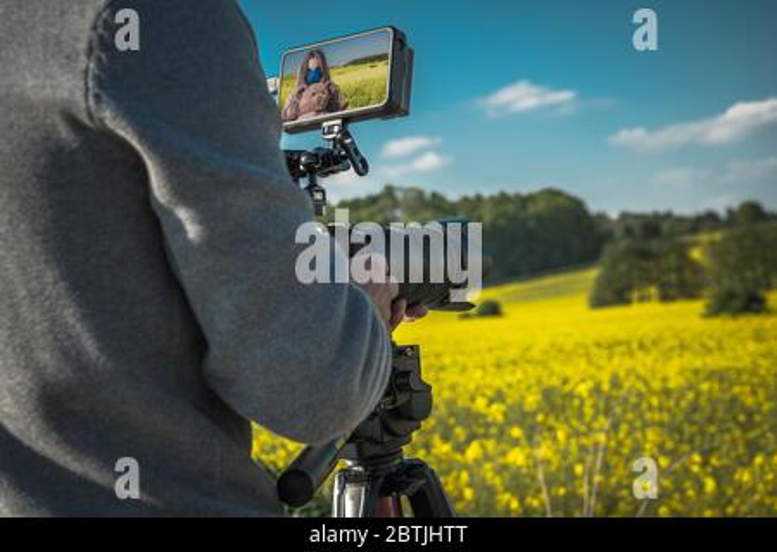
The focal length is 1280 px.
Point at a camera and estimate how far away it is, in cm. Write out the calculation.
Pixel: (354, 99)
Opposite edges: (316, 43), (444, 309)
Size in pixels = sqrt((444 - 316)^2 + (309 - 43)^2) = 295 px
True size ≈ 31.9 cm
Distance = focal length * true size / size in pixels = 1280 * 31.9 / 295 = 138.4 cm
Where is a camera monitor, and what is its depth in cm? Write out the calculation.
Pixel: (346, 80)
Opposite edges: (278, 99), (411, 61)
Size in pixels = sqrt((411 - 278)^2 + (99 - 61)^2) = 138 px
True size ≈ 15.1 cm
Distance = focal length * true size / size in pixels = 1280 * 15.1 / 138 = 140.1 cm
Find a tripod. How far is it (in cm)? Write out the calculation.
Pixel: (377, 456)
Opposite edges: (332, 514), (430, 387)
Size in pixels = sqrt((430 - 332)^2 + (514 - 387)^2) = 160 px
True size ≈ 17.8 cm
Distance = focal length * true size / size in pixels = 1280 * 17.8 / 160 = 142.4 cm
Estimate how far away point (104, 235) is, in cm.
102.4
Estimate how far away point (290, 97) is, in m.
1.45
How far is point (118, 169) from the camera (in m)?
1.02
